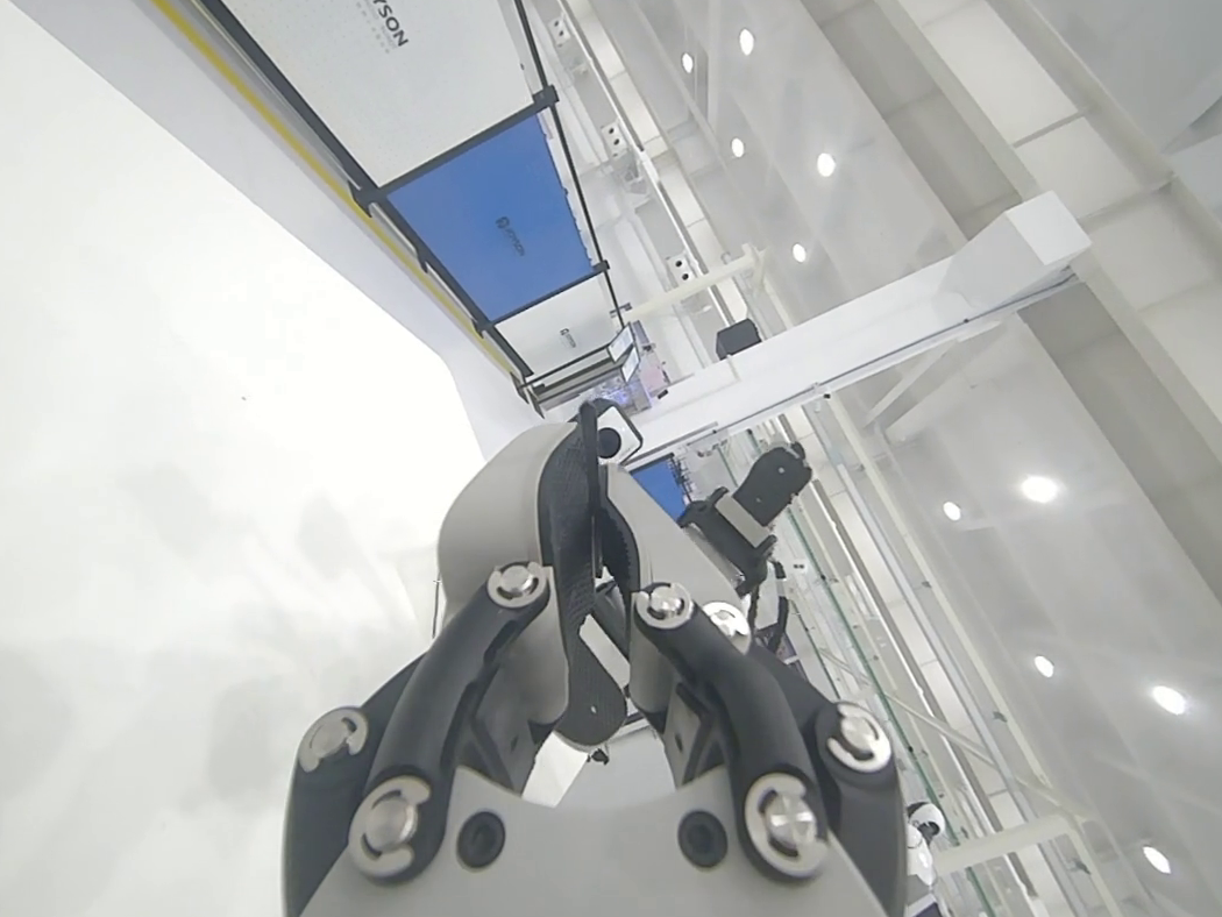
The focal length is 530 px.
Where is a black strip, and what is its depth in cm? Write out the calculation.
Pixel: (546, 97)
Edge pixels: (376, 200), (555, 92)
Size in pixels = sqrt((555 - 376)^2 + (200 - 92)^2) = 209 px
True size: about 87.0 cm
Distance = focal length * true size / size in pixels = 530 * 87.0 / 209 = 220.6 cm
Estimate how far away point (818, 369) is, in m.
3.17
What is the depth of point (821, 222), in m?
4.00
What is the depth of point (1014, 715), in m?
3.95
